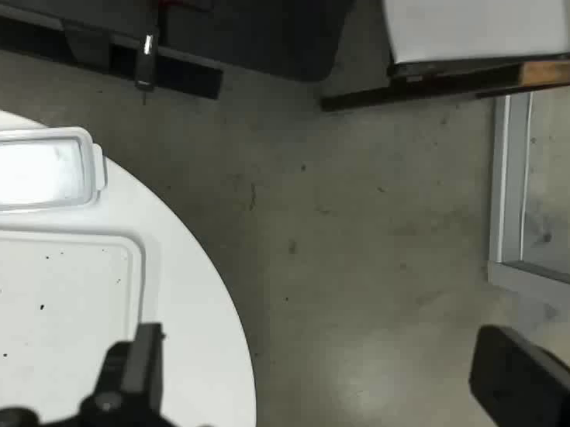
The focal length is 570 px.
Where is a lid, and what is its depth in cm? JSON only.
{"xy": [30, 169], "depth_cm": 68.8}
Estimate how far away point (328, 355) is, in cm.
166.7
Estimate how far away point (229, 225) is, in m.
1.537
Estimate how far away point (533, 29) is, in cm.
92.6
